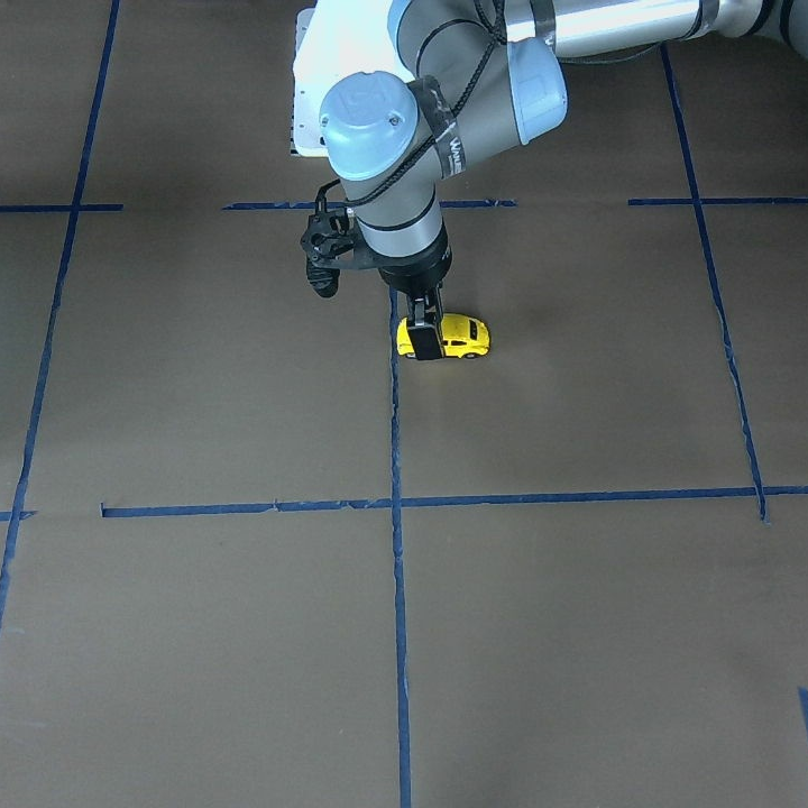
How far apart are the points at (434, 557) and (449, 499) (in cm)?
6.4
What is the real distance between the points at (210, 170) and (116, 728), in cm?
67.5
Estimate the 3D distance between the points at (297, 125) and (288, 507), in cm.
52.5
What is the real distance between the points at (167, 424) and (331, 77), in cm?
52.8
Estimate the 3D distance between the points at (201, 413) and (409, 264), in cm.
31.6
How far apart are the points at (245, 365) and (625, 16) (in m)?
0.537
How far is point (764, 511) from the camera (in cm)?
84.7
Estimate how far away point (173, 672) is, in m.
0.754
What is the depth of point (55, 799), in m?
0.705
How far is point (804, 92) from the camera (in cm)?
111.2
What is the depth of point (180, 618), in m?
0.778
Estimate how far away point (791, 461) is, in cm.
87.9
